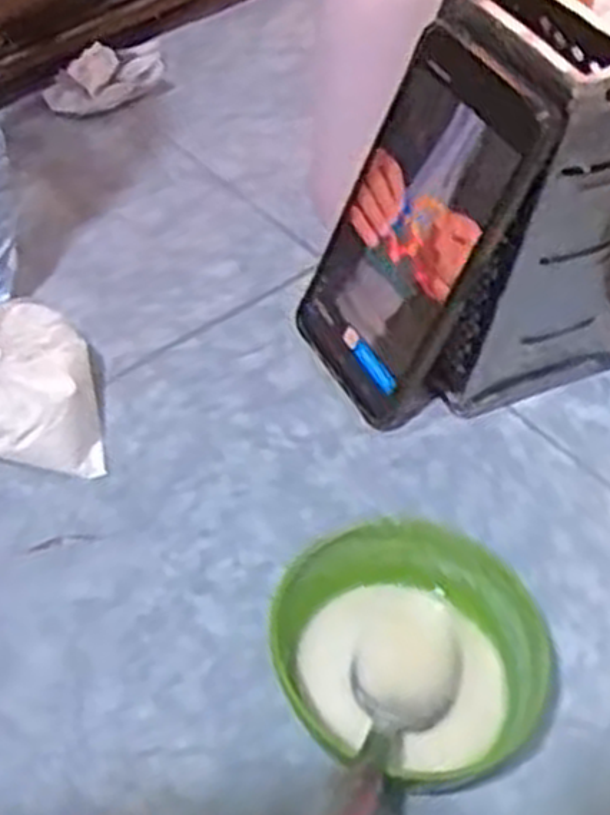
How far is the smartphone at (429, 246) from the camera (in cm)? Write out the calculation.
Edges: (499, 68), (345, 395)
Physical size parallel to the image plane ≈ 15.4 cm
Apparent size = √((499 - 345)² + (395 - 68)²) = 361 px
Focal length ≈ 1150 px
Depth = focal length × physical size / apparent size = 1150 × 15.4 / 361 = 49.1 cm
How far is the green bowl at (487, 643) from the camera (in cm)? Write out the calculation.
Edges: (270, 656), (557, 657)
Physical size parallel to the image plane ≈ 10.3 cm
Apparent size = √((557 - 270)² + (657 - 656)²) = 287 px
Depth = focal length × physical size / apparent size = 1150 × 10.3 / 287 = 41.3 cm
